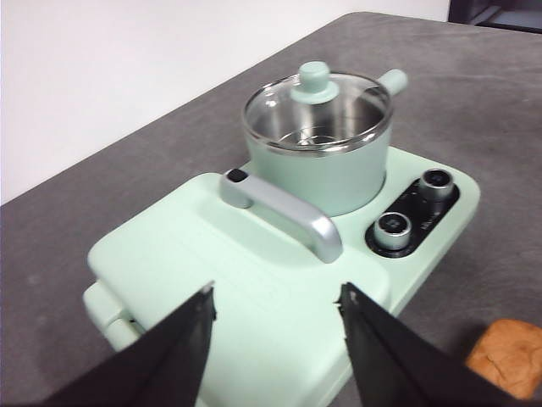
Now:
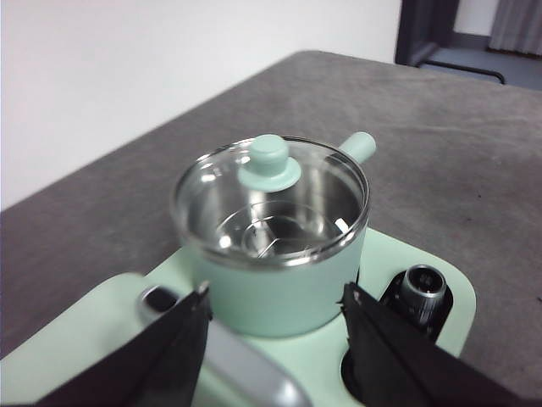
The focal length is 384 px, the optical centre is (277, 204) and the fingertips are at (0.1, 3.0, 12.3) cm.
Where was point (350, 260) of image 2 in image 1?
[373, 157]
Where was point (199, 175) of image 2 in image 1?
[264, 100]
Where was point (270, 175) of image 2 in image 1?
[314, 92]
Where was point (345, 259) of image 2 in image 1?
[368, 154]
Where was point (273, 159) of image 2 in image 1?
[317, 78]
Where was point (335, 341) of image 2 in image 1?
[363, 219]
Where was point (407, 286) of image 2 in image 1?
[422, 183]
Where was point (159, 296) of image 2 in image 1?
[237, 173]
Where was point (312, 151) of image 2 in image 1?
[349, 81]
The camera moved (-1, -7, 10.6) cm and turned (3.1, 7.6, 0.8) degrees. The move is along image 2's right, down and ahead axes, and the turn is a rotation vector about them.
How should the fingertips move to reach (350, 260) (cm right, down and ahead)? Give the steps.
Match in image 1: (373, 157)
Lens distortion: small
Corrected for the turn = (373, 157) rotated by (-3.1, -7.6, -0.8) degrees = (319, 178)
Shift in y = 178 - 260 = -82 px
Pixels from centre = 178 - 204 = -26 px
Depth = (focal length * move down - pixels from centre * move ahead) / shift = (384 * (-7) - (-26) * 10.6) / (-82) = (-2688 - (-275.6)) / (-82) = -2412.4 / (-82) = 29.4 cm
Right of the camera = (x - centre x) * depth / focal length = (350 - 277) * 29.4 / 384 = 5.6 cm
Down from the camera = (y - centre y) * depth / focal length = (260 - 204) * 29.4 / 384 = 4.3 cm
From the fingertips = (right, down, depth) - fingertips = (5.6, 4.3, 29.4) - (0.1, 3.0, 12.3) = (5.5, 1.3, 17.1) cm
Between the fingers? no
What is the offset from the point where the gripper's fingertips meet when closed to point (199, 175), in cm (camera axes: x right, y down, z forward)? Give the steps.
Match in image 1: (264, 100)
Lens distortion: small
Corrected for the turn = (264, 100) rotated by (-3.1, -7.6, -0.8) degrees = (212, 121)
Shift in y = 121 - 175 = -54 px
Pixels from centre = 121 - 204 = -83 px
Depth = (focal length * move down - pixels from centre * move ahead) / shift = (384 * (-7) - (-83) * 10.6) / (-54) = (-2688 - (-879.8)) / (-54) = -1808.2 / (-54) = 33.5 cm
Right of the camera = (x - centre x) * depth / focal length = (199 - 277) * 33.5 / 384 = -6.8 cm
Down from the camera = (y - centre y) * depth / focal length = (175 - 204) * 33.5 / 384 = -2.5 cm
From the fingertips = (right, down, depth) - fingertips = (-6.8, -2.5, 33.5) - (0.1, 3.0, 12.3) = (-6.9, -5.5, 21.2) cm
Between the fingers? no
